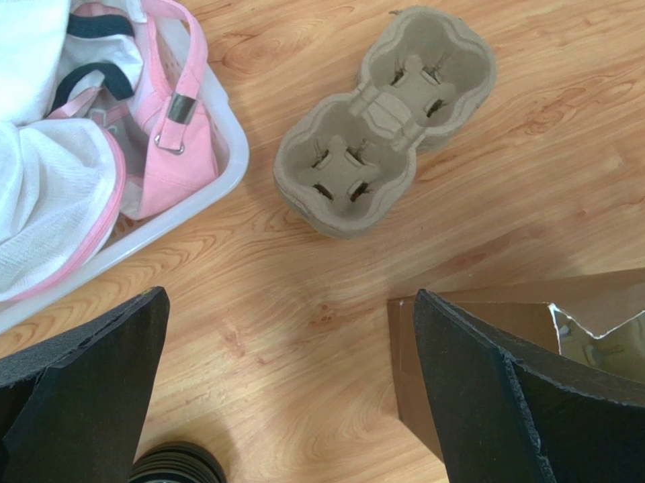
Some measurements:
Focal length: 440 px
Given 19 in, is the point at (397, 136) nearer the camera than that? Answer: yes
what is distance of the point at (99, 404) to the camera
Round it. Answer: 4 in
Need depth of the point at (224, 79) from the camera. Round it. Answer: 17 in
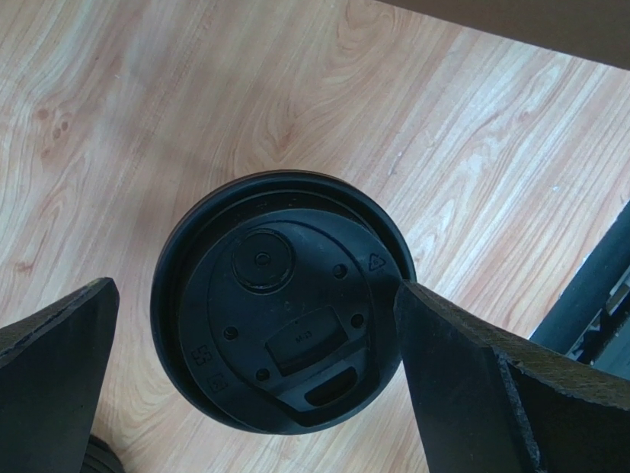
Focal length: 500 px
Given 10 in, is the point at (390, 336) nearer the camera than that? Answer: yes
what is distance of the point at (458, 143) to the camera
Round it. Answer: 10 in
Need depth of the point at (408, 198) from the camera. Round it. Answer: 10 in
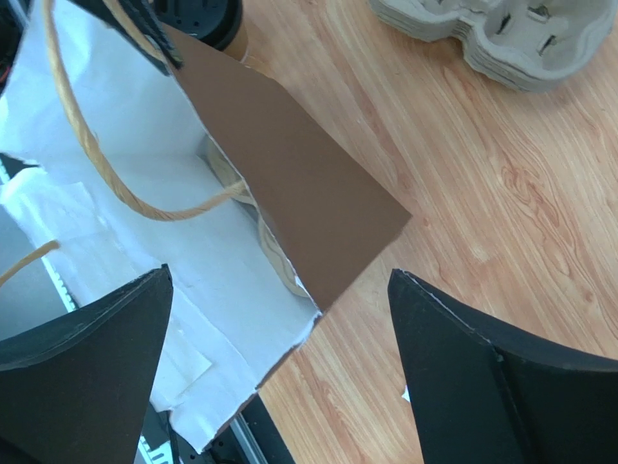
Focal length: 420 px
Given 9.8 in, is the point at (125, 163) nearer the camera than that? Answer: no
what is distance of the point at (481, 375) to the camera
Round it. Answer: 3 in
Need depth of the point at (183, 171) from the camera. Round it. Answer: 16 in
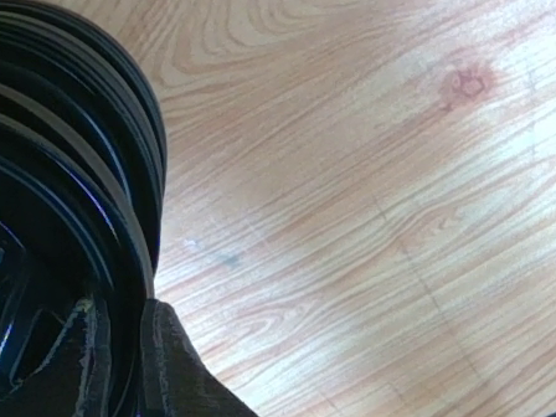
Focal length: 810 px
Given 13 in, is the point at (111, 309) nearer the camera than that? Answer: yes
what is distance of the point at (477, 379) to the camera
Round it. Answer: 11 in
Need depth of the point at (405, 298) from the camera. Round it. Answer: 11 in
